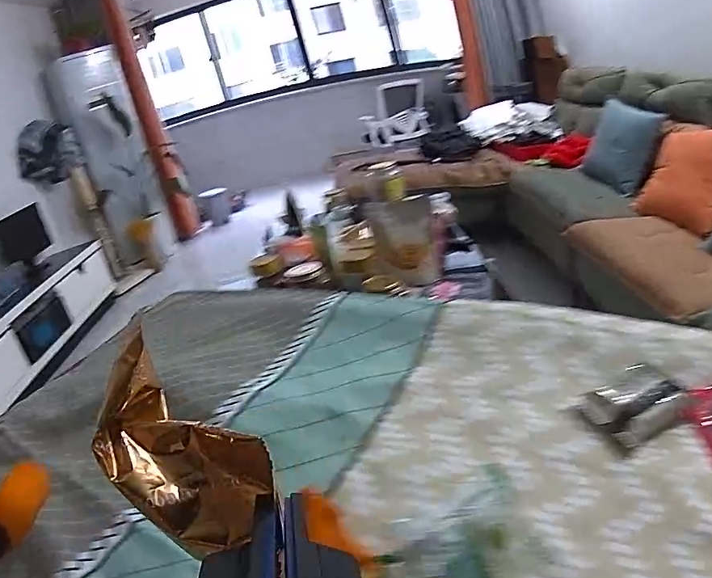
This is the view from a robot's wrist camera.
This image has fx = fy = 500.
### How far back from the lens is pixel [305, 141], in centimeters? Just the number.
453

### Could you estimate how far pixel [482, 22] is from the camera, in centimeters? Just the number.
309

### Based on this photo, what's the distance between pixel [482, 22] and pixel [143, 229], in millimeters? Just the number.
2763

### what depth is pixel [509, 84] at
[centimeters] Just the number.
324

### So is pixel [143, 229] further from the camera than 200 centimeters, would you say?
Yep.

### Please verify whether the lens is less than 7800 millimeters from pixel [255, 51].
Yep.

